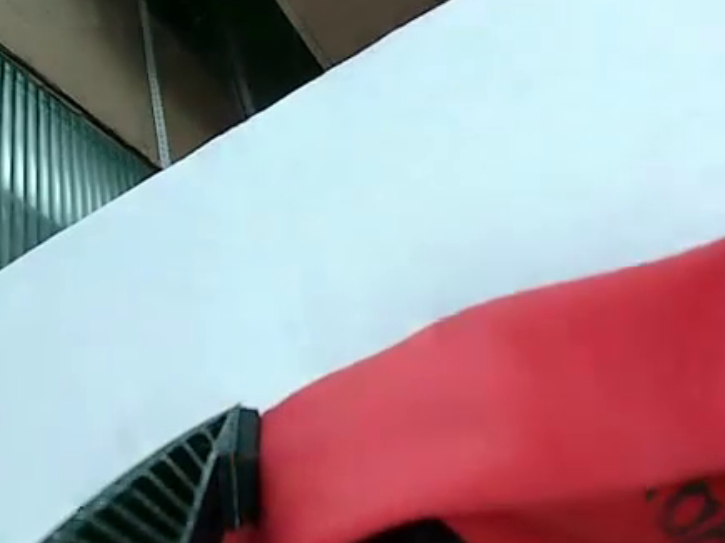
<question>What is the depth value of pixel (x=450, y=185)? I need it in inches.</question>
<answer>I'd say 15.3 inches.</answer>
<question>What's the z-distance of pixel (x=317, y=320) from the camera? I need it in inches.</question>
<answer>Close to 14.9 inches.</answer>
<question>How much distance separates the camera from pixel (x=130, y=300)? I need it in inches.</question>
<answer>Close to 17.6 inches.</answer>
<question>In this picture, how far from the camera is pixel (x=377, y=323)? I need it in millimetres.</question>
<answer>It's 363 millimetres away.</answer>
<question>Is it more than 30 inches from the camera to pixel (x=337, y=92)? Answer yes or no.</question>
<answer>no</answer>
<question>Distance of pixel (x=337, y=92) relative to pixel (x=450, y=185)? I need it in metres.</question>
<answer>Estimated: 0.113 metres.</answer>
